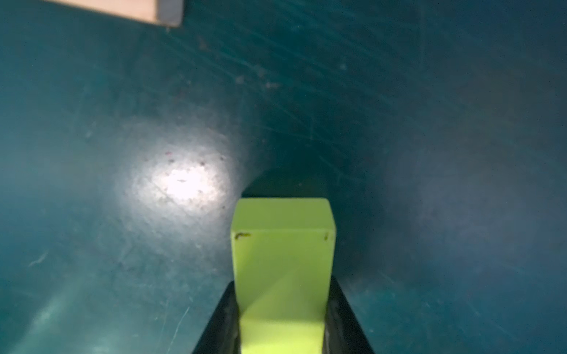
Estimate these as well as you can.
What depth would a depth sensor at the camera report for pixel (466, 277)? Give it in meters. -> Approx. 0.098 metres.
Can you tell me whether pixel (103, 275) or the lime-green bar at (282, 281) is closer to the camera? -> The lime-green bar at (282, 281).
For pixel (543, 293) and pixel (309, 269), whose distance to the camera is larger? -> Pixel (543, 293).
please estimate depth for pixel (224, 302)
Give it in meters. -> Approx. 0.082 metres.
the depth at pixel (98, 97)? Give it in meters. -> Approx. 0.068 metres.
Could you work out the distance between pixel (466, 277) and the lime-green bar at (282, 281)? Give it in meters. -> Approx. 0.071 metres.
